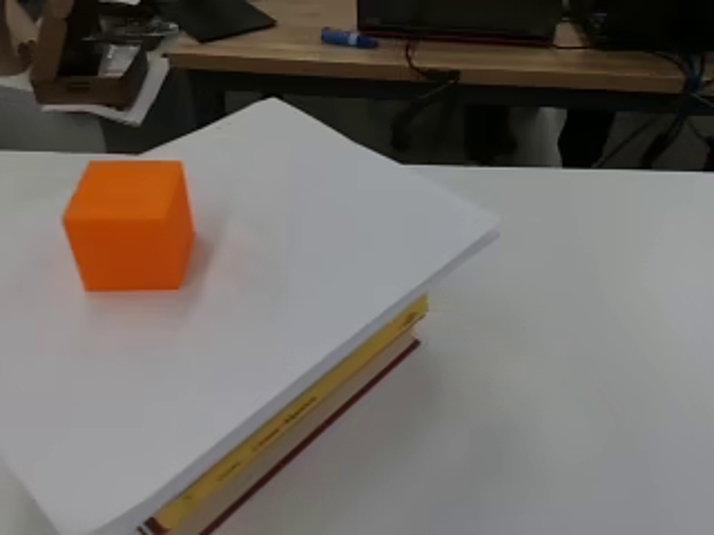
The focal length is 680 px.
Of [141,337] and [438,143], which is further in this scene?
[438,143]

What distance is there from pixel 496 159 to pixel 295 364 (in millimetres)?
2029

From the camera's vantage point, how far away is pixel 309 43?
1.260m

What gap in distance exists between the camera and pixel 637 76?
116.5 cm

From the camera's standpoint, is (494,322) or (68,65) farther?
(68,65)

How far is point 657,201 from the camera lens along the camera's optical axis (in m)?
0.696

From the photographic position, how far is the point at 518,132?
241.8 centimetres

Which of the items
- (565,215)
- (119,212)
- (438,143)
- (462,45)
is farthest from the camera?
(438,143)

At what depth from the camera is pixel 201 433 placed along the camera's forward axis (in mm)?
287

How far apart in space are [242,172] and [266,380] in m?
0.159

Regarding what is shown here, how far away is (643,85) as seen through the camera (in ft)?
3.853

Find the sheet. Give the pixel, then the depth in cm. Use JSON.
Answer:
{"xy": [280, 302], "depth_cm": 34.1}

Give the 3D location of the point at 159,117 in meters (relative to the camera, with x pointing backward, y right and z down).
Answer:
(-1.644, -0.484, -0.364)

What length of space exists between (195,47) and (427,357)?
91.7 centimetres

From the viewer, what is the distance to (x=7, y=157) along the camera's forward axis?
2.499ft

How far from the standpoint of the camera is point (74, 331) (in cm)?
33.0

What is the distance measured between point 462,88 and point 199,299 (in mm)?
976

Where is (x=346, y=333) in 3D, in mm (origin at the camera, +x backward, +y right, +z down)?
(-325, -6, 32)
